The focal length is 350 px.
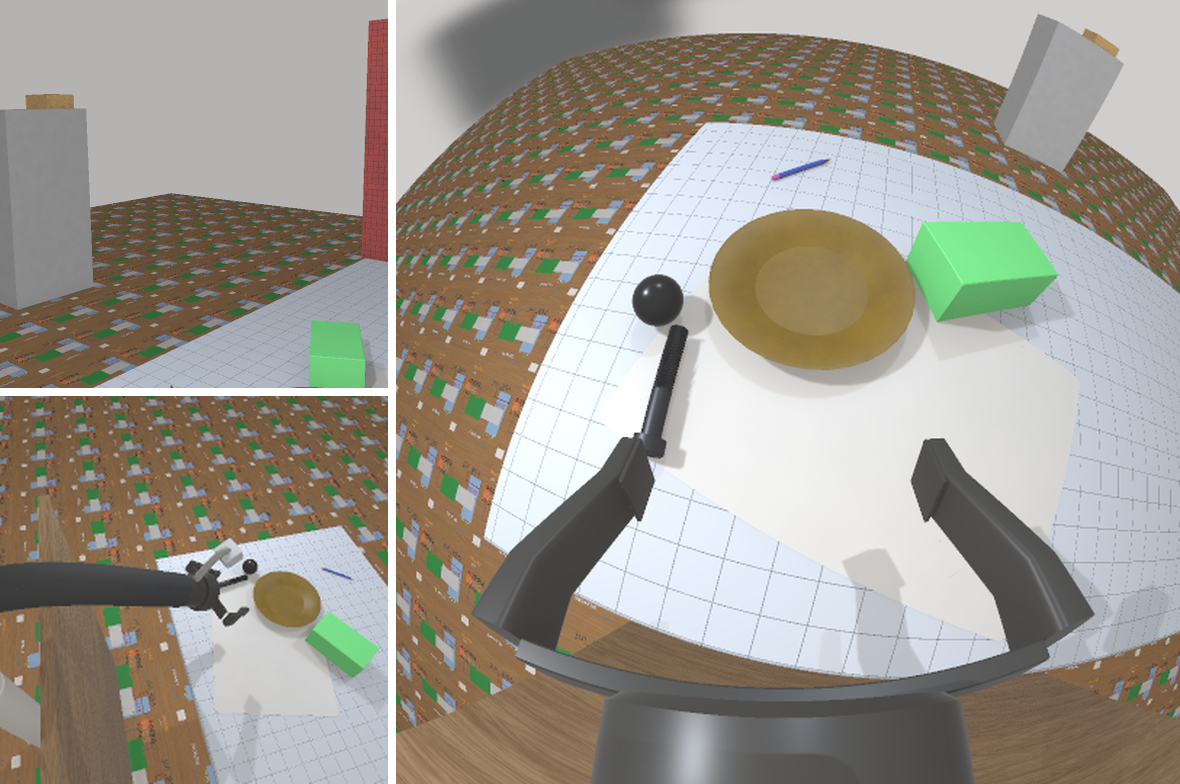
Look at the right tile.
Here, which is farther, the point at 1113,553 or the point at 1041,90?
the point at 1041,90

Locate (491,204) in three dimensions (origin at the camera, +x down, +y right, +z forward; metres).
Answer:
(-1.092, -1.724, 1.333)

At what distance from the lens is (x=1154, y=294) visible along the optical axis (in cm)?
35.4

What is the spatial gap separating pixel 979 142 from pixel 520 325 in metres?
2.708

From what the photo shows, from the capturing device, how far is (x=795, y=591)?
213mm

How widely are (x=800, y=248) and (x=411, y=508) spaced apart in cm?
164.9

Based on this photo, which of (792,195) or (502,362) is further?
(502,362)

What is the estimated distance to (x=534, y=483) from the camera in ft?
0.750

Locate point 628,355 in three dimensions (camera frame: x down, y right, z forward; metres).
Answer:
(-0.030, -0.134, 0.272)

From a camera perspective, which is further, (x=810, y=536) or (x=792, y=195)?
(x=792, y=195)

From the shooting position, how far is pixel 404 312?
1.065 meters

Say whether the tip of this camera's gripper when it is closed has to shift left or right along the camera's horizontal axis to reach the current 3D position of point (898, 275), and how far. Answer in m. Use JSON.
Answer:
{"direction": "right", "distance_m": 0.100}

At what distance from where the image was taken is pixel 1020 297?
28.3 cm

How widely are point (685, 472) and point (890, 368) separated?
0.579 ft

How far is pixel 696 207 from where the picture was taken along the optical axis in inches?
13.38

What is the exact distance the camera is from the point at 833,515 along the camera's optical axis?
0.763 ft

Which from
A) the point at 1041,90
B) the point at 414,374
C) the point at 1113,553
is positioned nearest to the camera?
the point at 1113,553

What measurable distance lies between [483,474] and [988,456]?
1319 mm

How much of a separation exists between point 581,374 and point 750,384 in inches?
5.84

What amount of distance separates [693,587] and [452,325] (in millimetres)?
1696

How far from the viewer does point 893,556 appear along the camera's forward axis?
0.222 meters

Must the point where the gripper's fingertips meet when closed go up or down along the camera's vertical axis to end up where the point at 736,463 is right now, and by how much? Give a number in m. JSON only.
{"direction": "down", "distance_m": 0.025}

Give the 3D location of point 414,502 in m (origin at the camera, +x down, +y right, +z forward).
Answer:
(0.431, -1.446, 0.754)

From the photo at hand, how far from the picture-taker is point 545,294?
108.4 centimetres

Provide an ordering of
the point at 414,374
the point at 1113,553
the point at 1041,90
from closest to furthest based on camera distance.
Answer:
the point at 1113,553 → the point at 414,374 → the point at 1041,90

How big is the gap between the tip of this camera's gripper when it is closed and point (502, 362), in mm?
1342

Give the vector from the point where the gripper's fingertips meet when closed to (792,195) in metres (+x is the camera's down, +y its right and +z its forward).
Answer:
(-0.245, 0.008, 0.225)
